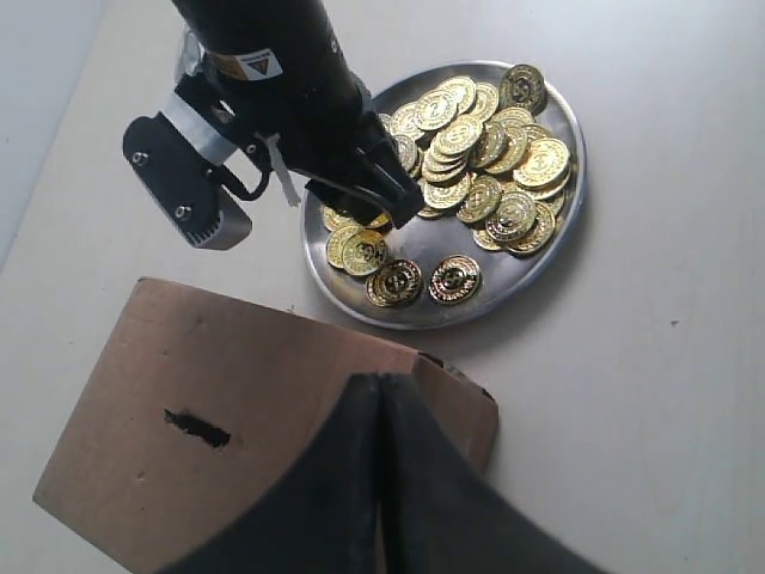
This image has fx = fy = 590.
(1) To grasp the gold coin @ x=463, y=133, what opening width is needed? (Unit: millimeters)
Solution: 32 mm
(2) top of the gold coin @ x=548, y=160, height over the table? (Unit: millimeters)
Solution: 16 mm
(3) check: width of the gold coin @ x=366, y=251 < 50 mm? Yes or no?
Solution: yes
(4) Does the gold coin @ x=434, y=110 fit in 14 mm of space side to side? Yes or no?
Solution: no
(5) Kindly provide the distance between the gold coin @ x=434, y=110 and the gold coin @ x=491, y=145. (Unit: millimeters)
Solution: 59 mm
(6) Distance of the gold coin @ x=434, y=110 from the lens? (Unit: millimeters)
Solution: 423 mm
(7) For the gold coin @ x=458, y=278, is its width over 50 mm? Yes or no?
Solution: no
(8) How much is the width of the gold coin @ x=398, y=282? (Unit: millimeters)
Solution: 38 mm
